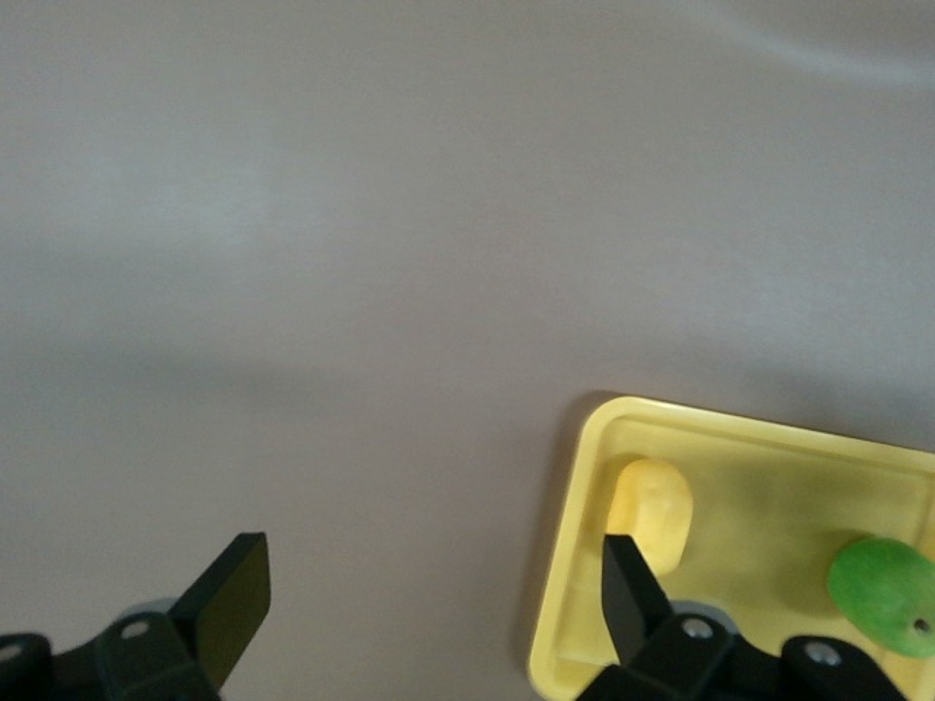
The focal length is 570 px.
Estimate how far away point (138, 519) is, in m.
0.48
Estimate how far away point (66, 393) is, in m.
0.47
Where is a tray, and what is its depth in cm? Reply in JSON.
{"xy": [574, 481], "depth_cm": 45.5}
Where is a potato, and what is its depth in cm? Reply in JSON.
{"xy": [649, 513], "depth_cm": 43.4}
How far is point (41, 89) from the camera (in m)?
0.44
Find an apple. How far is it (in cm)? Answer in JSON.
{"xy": [881, 584], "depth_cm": 40.3}
